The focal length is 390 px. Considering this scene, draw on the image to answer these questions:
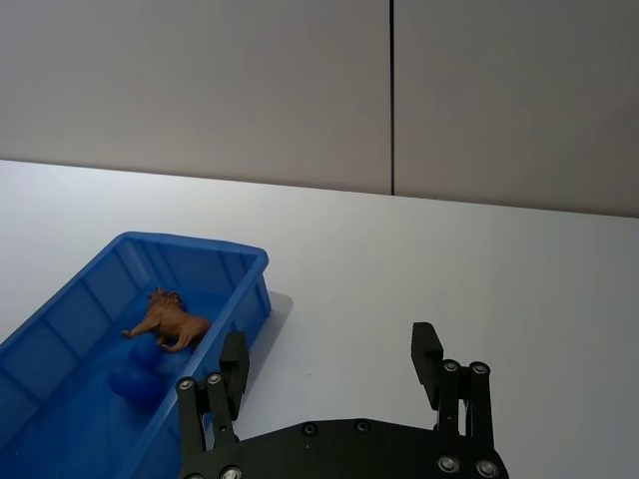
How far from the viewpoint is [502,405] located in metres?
0.30

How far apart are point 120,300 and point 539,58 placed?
19.79 inches

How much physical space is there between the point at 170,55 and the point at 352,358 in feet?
1.55

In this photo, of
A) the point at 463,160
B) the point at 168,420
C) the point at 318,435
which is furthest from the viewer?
the point at 463,160

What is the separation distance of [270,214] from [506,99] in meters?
0.32

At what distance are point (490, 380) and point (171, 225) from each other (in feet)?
1.45

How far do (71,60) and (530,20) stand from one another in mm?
629

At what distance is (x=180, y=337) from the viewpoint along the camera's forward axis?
0.36m

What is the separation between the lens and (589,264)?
1.327ft

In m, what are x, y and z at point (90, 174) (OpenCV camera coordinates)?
(-0.408, -0.119, 0.701)

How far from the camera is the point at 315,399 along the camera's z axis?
0.33 meters

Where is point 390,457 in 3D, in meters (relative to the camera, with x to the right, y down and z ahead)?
(0.020, 0.059, 0.105)

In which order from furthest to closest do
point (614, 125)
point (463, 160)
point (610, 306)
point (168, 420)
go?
point (463, 160) > point (614, 125) > point (610, 306) > point (168, 420)

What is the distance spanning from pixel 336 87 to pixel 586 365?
39.1 centimetres

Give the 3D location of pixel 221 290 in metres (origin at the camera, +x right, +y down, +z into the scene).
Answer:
(-0.104, 0.055, 0.422)

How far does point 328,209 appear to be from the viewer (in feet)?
1.76

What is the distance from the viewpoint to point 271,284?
440mm

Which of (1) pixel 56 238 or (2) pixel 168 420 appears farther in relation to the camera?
(1) pixel 56 238

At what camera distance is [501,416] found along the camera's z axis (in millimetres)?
297

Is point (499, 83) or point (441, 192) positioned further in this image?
point (441, 192)

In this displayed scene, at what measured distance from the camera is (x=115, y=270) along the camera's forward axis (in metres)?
0.41

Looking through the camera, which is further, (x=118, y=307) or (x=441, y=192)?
(x=441, y=192)

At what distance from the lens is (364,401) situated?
32.0 cm
